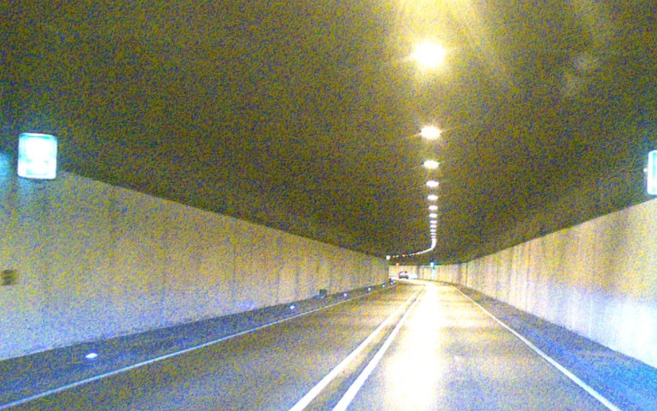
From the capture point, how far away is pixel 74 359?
17.1 meters

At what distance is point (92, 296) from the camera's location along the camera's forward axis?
20962 mm

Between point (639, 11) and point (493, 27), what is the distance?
2.14 metres

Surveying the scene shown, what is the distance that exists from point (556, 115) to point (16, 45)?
12924mm

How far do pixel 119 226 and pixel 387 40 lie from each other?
7.27 m

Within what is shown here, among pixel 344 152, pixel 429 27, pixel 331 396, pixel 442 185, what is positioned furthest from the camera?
pixel 442 185

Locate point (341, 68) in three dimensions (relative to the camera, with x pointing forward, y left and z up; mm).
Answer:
(21321, -249, 2354)

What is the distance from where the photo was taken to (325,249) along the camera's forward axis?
62629 mm

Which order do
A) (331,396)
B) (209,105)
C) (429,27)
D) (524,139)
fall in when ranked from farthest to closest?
1. (524,139)
2. (209,105)
3. (429,27)
4. (331,396)

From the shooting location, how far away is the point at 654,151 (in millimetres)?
19314

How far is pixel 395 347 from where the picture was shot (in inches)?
978

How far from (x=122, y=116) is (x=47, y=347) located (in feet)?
16.9

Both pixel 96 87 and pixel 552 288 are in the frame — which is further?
pixel 552 288

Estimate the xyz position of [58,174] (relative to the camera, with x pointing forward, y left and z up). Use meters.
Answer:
(17.08, 3.78, 0.40)

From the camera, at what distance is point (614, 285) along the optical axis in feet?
74.4

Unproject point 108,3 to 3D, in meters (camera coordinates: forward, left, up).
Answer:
(16.54, 2.97, 2.61)

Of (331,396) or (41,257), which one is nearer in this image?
(331,396)

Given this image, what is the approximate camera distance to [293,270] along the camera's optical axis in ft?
161

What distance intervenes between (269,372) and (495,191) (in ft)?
102

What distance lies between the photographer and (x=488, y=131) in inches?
1108

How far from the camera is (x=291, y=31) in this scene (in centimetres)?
1769

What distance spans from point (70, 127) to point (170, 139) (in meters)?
6.88

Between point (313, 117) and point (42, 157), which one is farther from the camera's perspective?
point (313, 117)
